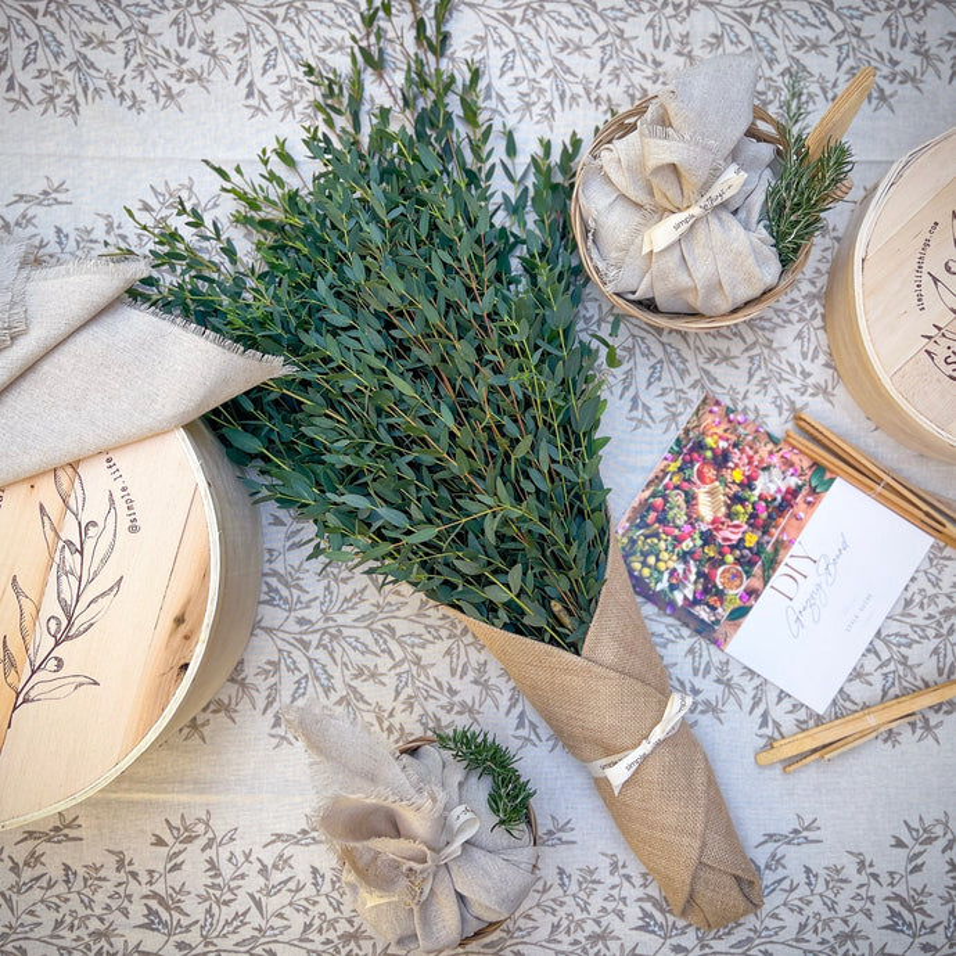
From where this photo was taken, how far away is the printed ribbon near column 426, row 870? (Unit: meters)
0.619
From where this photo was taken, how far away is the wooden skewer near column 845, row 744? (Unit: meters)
0.725
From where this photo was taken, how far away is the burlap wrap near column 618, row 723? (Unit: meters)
0.663
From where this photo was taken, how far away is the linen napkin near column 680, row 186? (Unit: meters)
0.657
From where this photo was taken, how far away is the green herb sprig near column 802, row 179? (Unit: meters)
0.650
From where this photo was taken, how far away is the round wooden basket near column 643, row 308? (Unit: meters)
0.724
